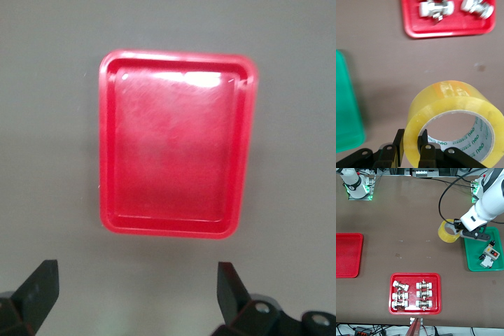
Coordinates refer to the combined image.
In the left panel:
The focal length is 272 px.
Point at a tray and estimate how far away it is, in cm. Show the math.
Position in the image: (174, 147)
Endpoints: (170, 236), (179, 52)
Apparent size = √((179 − 170)² + (236 − 52)²) = 184 px
Real size ≈ 33.0 cm
Distance = focal length × real size ÷ apparent size = 272 × 33.0 ÷ 184 = 48.8 cm
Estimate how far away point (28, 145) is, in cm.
52.1
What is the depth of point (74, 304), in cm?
60.9
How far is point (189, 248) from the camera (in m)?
0.564
